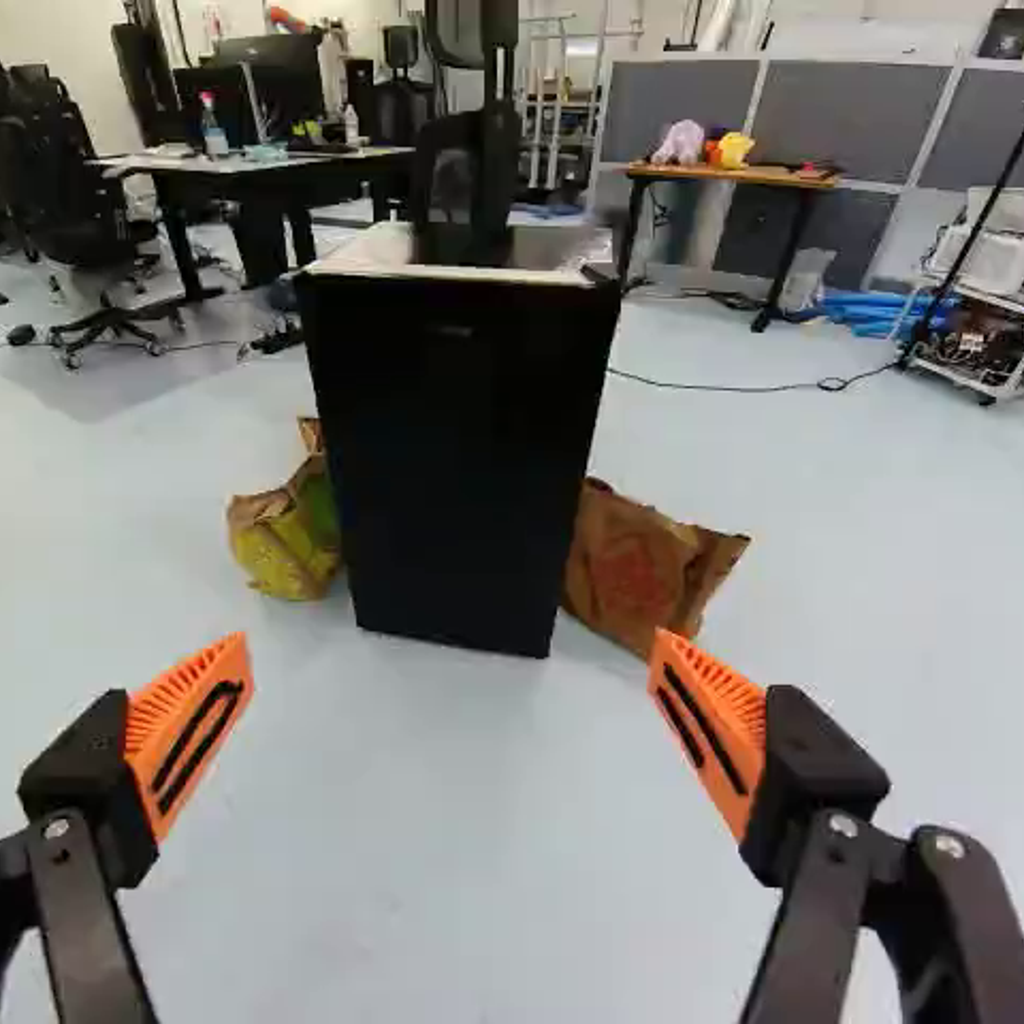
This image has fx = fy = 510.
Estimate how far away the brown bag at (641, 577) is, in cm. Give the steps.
Real span ≈ 29.8 cm
Edges: (617, 640), (665, 517)
Span in the image = sqrt((665 - 617)^2 + (640 - 517)^2) = 132 px
Depth = focal length * real span / span in the image = 510 * 29.8 / 132 = 115.1 cm
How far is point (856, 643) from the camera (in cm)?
115.6
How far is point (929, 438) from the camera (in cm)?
184.0
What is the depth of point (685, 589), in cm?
105.9
